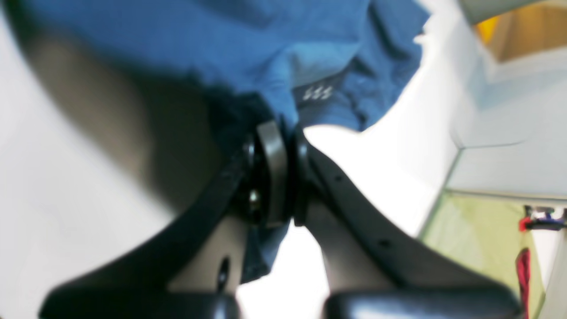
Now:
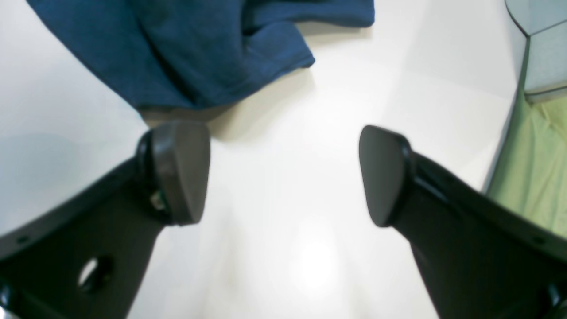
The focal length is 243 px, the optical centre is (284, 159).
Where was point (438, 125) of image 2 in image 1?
[390, 200]
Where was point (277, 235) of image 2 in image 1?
[276, 258]
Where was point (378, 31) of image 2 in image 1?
[368, 129]
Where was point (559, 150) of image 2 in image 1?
[460, 232]
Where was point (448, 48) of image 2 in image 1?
[408, 149]
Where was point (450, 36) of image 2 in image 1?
[411, 141]
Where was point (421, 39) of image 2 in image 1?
[393, 139]
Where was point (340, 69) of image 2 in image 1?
[340, 151]
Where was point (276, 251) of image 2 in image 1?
[272, 269]
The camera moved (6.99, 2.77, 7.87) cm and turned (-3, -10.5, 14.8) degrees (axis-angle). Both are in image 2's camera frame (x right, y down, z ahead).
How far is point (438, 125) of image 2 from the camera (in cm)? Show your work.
In image 1: (390, 200)
Lens distortion: small
Corrected for the turn = (390, 200) rotated by (3, 10.5, -14.8) degrees = (454, 153)
Shift in y = 153 - 125 = 28 px
Pixels from centre = 153 - 159 = -6 px
Depth = (focal length * move down - pixels from centre * move ahead) / shift = (243 * 2.77 - (-6) * 7.87) / 28 = (673.11 - (-47.22)) / 28 = 720.33 / 28 = 25.7 cm
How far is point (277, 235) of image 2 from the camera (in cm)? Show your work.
In image 1: (276, 258)
Lens distortion: small
Corrected for the turn = (276, 258) rotated by (3, 10.5, -14.8) degrees = (344, 238)
Shift in x = 344 - 277 = 67 px
Pixels from centre = 344 - 284 = 60 px
Depth = (focal length * move right - pixels from centre * move ahead) / shift = (243 * 6.99 - 60 * 7.87) / 67 = (1698.57 - 472.2) / 67 = 1226.37 / 67 = 18.3 cm
